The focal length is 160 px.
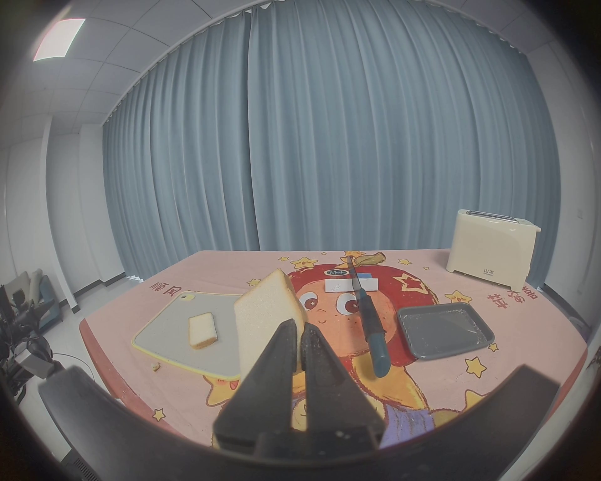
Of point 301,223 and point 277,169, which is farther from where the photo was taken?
point 301,223

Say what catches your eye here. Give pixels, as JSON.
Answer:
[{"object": "grey tray", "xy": [445, 329]}]

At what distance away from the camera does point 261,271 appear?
46.4cm

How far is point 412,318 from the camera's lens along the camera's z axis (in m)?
0.229

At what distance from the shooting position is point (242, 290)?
374 mm

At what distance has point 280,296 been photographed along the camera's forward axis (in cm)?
11.0

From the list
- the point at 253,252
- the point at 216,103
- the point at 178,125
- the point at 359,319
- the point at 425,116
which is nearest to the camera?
the point at 359,319

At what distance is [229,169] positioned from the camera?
105.7 centimetres

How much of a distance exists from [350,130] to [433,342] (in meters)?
1.057

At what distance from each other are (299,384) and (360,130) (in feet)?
3.704

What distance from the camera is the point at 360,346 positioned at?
0.204m

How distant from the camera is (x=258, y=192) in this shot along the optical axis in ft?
3.416

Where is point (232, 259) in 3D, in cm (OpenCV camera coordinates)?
(-25.0, 6.9, 57.5)

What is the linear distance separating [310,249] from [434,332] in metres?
0.988

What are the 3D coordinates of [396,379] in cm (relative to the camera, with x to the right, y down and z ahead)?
(11.9, 17.2, 14.5)

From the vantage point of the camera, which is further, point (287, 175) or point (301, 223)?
point (301, 223)

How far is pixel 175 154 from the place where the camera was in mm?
1127

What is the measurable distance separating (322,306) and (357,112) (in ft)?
3.509
